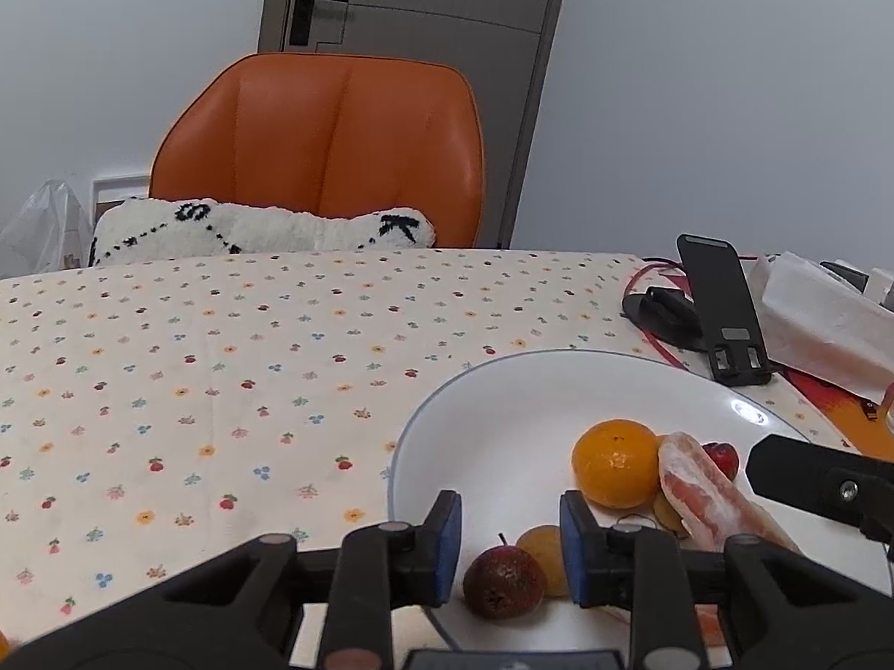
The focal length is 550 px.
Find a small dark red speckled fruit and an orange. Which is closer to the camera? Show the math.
Small dark red speckled fruit: at (504, 584), depth ≈ 15.9 cm
Orange: at (614, 458), depth ≈ 21.5 cm
Comparison: 15.9 < 21.5
Answer: small dark red speckled fruit
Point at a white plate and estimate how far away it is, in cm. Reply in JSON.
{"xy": [496, 435], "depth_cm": 23.3}
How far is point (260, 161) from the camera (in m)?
0.65
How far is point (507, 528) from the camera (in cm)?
20.9
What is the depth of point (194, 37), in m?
1.07
